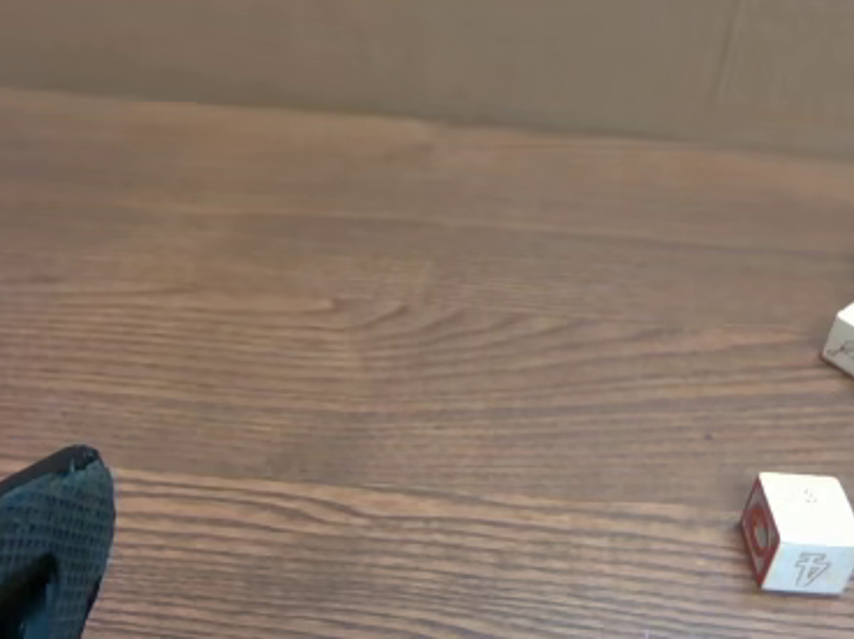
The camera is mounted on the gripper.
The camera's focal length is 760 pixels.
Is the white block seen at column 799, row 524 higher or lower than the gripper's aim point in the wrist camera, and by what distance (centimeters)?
13.6 centimeters down
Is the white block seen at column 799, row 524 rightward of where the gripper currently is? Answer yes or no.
Yes
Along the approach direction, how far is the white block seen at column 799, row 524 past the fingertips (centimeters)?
11.7 centimeters
